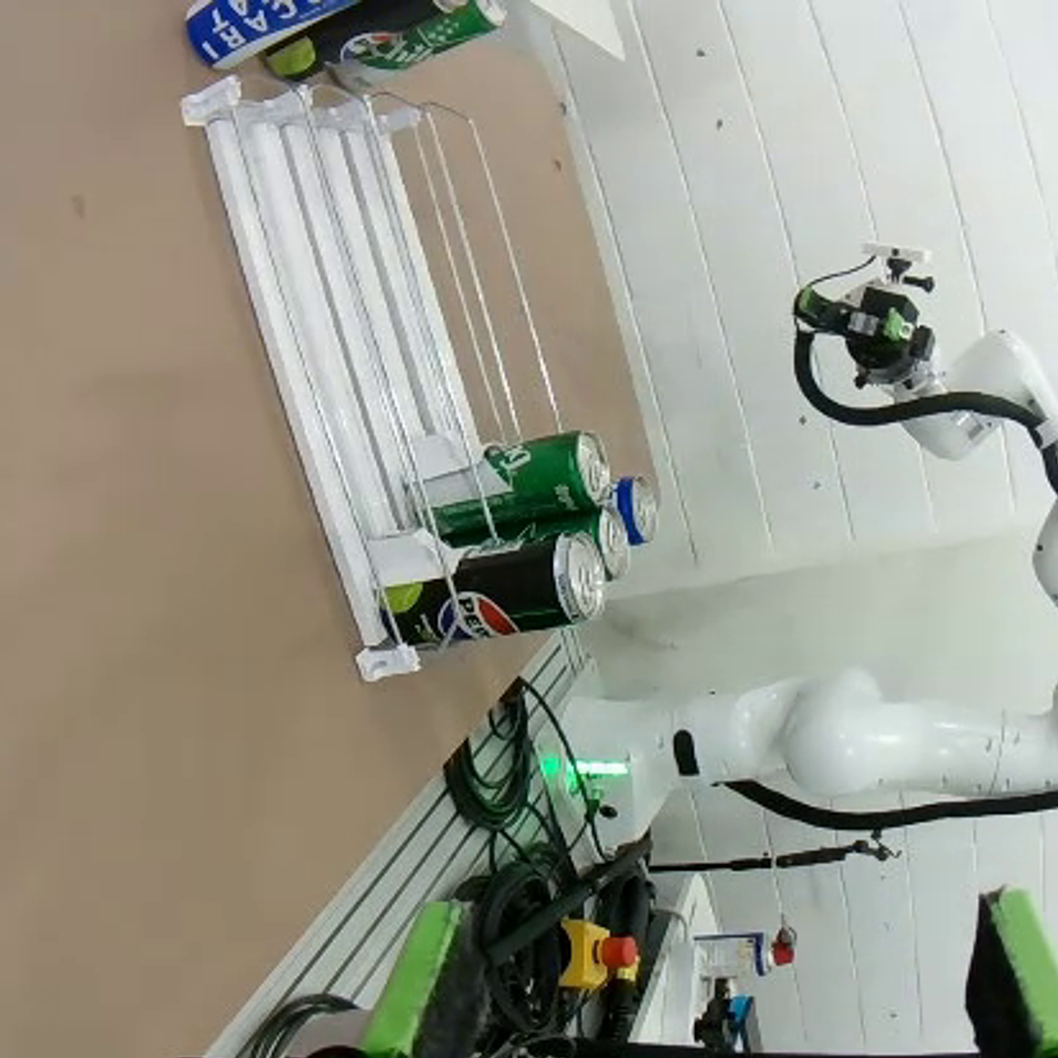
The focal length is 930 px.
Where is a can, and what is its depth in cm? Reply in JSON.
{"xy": [531, 587], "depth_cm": 52.9}
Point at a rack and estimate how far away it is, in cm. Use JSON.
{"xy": [311, 167], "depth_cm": 55.6}
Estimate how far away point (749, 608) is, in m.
2.146
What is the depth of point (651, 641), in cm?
226.6
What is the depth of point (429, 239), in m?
0.706
